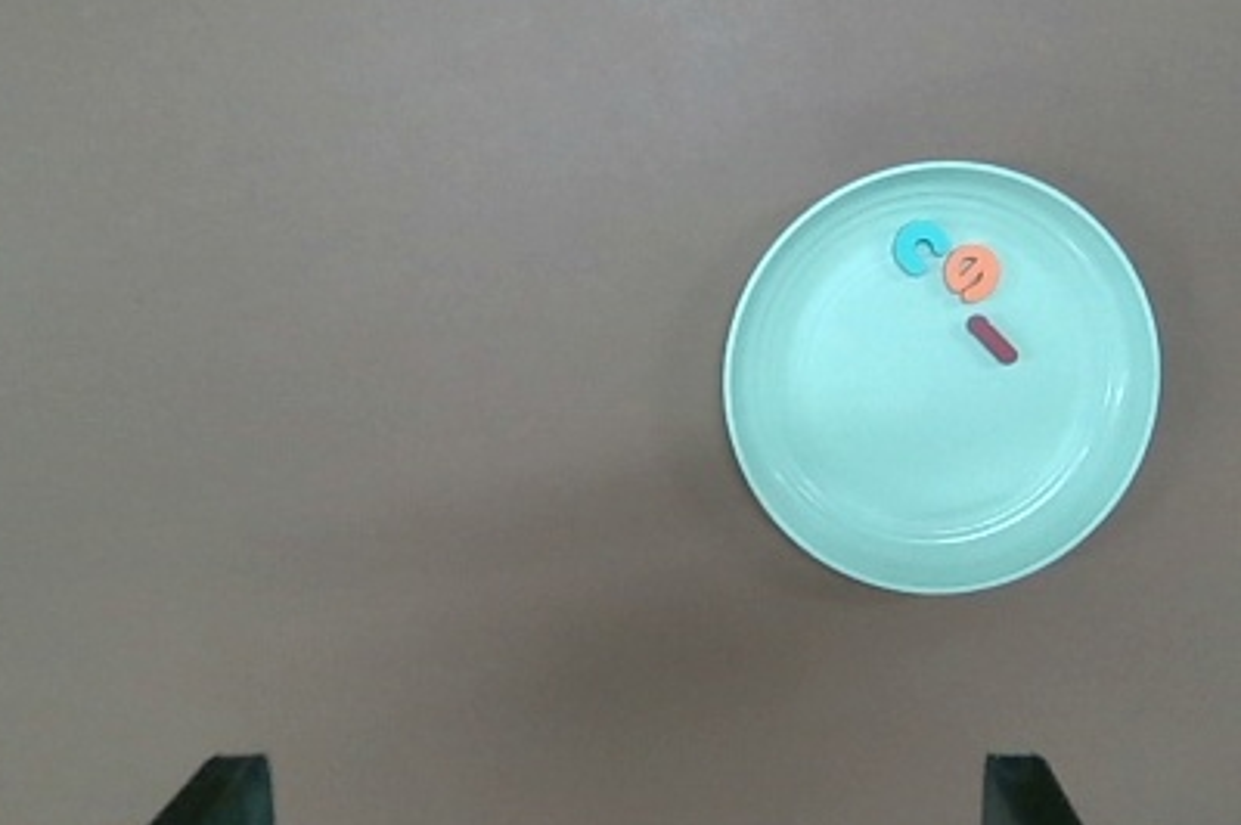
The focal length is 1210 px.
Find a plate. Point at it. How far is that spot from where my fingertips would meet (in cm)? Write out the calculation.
Where the fingertips would meet: at (632, 781), depth ~ 16.4 cm
Plate: at (929, 466), depth ~ 56.2 cm
Forward = object depth - fingertip depth = 56.2 - 16.4 = 39.8 cm
Right of the fingertips ~ 11.4 cm
Down from the fingertips ~ 0.3 cm
Straight-line distance = sqrt(forward**2 + right**2 + down**2) = sqrt(39.8**2 + 11.4**2 + 0.3**2) = 41.4 cm
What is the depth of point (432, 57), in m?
0.547
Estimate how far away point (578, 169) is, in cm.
55.3
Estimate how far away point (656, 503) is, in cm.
56.9
